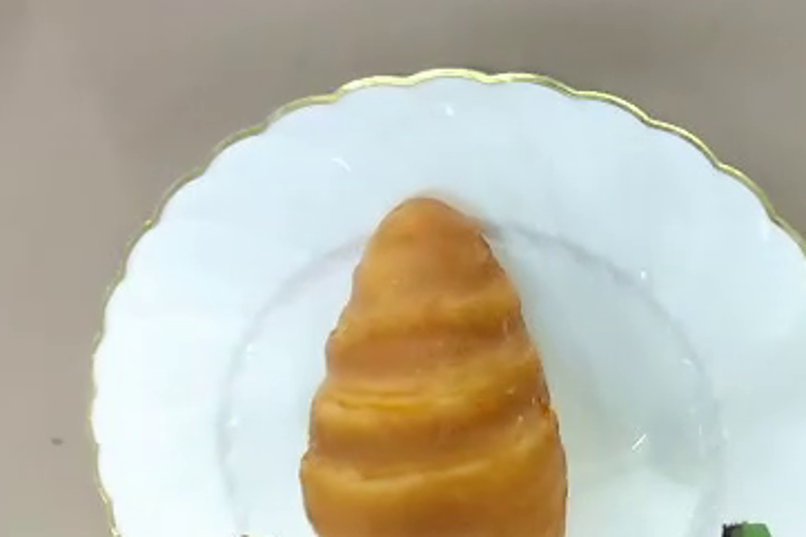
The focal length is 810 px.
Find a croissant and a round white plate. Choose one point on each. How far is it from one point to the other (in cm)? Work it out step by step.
Croissant: at (435, 462), depth ≈ 18.4 cm
Round white plate: at (682, 317), depth ≈ 20.2 cm
Gap in the image plane ≈ 7.1 cm
Depth gap = 20.2 − 18.4 = 1.8 cm
Distance = √(gap in the image plane² + depth gap²) = √(7.1² + 1.8²) = 7.3 cm
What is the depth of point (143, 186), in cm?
21.5
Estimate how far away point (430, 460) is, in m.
0.18
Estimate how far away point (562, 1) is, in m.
0.19
